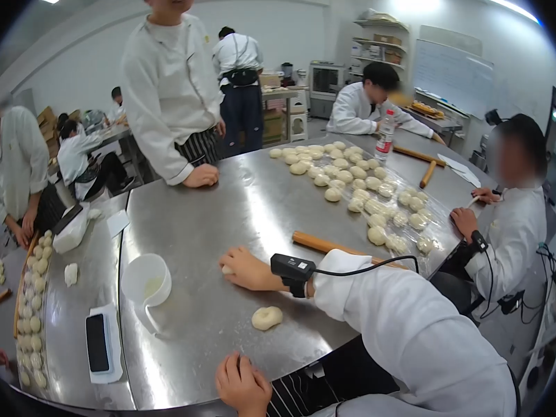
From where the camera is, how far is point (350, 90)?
104.4cm

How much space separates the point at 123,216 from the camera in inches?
23.48

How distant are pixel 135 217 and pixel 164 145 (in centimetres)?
25.8

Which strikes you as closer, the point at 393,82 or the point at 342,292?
the point at 342,292

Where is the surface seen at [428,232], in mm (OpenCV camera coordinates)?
(437, 68, 502)

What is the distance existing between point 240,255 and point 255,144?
166.9cm

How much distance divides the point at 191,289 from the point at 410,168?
1179mm

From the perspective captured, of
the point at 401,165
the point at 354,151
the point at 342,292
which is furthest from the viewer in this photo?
the point at 401,165

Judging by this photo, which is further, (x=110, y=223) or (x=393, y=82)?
(x=393, y=82)

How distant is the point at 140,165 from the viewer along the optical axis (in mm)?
1912

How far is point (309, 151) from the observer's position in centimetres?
85.1

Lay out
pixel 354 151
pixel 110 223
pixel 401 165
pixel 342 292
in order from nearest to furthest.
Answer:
pixel 342 292, pixel 110 223, pixel 354 151, pixel 401 165

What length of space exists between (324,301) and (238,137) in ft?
5.914

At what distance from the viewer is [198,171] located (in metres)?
0.680

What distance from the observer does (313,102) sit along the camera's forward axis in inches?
127.11

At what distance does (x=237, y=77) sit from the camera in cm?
141.9

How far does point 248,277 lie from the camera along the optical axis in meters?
0.387

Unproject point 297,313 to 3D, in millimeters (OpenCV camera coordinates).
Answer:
(39, 206, 379)

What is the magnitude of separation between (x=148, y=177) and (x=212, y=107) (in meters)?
1.515

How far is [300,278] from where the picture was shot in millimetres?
313

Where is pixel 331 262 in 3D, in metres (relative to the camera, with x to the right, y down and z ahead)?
(0.084, 0.085, 0.321)

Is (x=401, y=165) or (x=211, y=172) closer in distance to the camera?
(x=211, y=172)

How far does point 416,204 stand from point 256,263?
530mm
